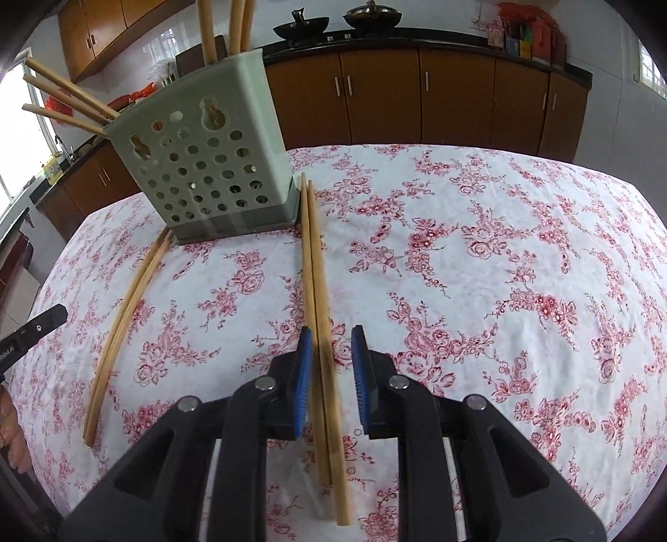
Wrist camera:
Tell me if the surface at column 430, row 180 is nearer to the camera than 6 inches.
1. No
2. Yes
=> 1
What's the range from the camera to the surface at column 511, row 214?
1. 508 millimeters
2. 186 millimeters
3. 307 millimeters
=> 2
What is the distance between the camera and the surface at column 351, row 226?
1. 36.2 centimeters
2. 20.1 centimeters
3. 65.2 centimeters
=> 2
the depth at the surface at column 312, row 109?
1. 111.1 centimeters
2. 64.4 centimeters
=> 1
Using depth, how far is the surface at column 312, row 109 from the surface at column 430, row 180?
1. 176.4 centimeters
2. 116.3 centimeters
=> 2
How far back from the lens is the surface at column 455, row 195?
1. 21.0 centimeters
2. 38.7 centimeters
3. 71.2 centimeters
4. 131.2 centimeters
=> 1
